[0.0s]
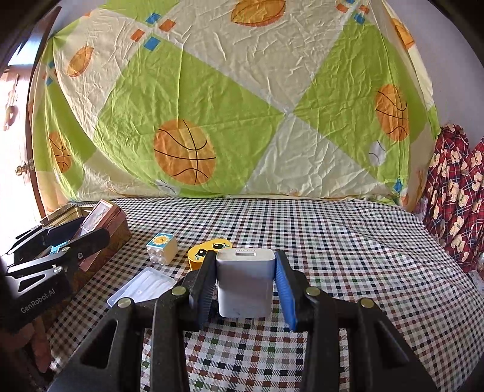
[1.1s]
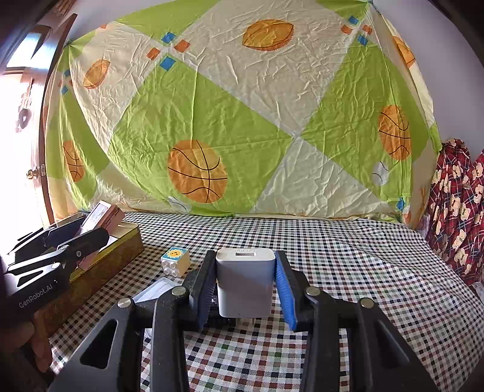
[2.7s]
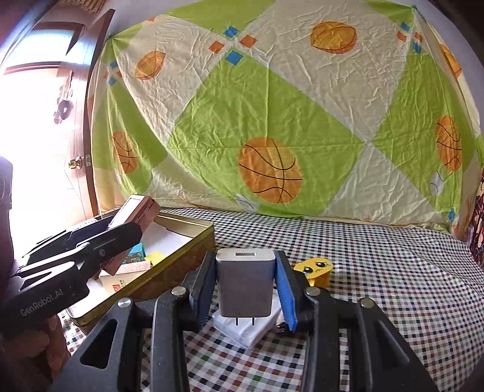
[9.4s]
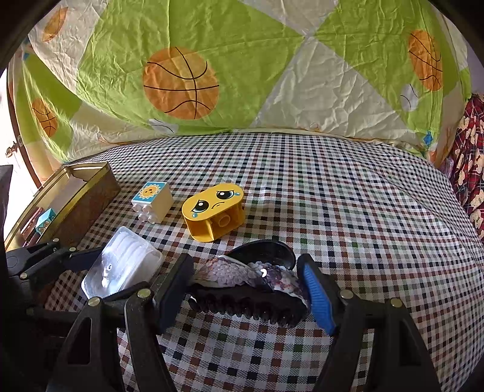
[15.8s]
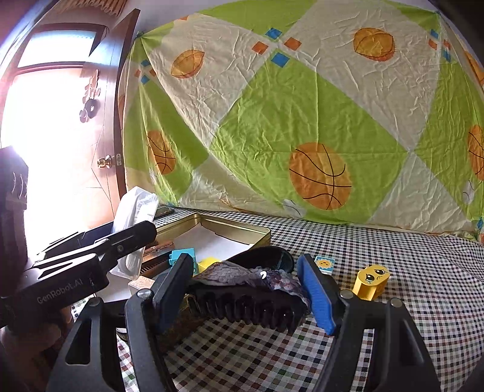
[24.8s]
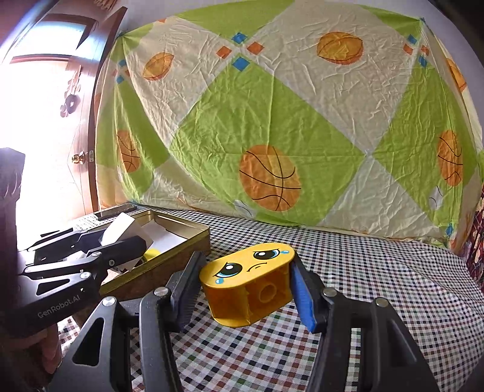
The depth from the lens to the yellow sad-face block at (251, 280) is 89 mm.
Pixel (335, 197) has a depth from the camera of 402 mm.
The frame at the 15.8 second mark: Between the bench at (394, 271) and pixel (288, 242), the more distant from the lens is pixel (288, 242).
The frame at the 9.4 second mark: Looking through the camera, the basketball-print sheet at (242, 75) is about 265 mm away.
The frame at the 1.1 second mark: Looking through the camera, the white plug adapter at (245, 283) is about 109 mm away.
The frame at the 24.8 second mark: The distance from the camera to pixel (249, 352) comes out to 149 mm.
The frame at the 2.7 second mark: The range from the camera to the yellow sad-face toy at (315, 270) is 226 mm.
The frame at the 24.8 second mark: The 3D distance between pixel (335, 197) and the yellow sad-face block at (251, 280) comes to 383 mm.
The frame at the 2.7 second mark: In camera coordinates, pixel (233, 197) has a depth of 503 mm.
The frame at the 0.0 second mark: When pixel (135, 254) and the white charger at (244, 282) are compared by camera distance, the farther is pixel (135, 254).
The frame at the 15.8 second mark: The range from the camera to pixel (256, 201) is 525 mm.
